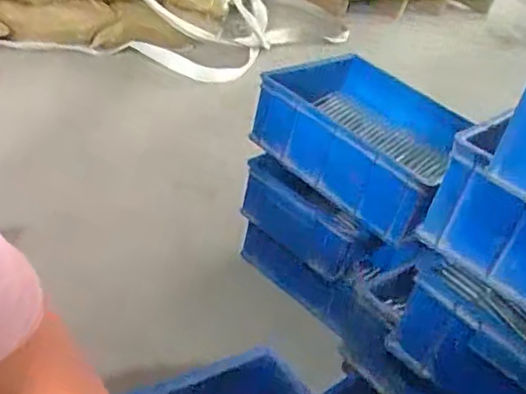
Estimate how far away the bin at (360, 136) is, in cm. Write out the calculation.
Edge pixels: (261, 75), (441, 180)
Actual size ≈ 40.1 cm
Size in pixels = √((441 - 261)² + (180 - 75)²) = 208 px
Focal length ≈ 590 px
Depth = focal length · actual size / size in pixels = 590 · 40.1 / 208 = 113.7 cm
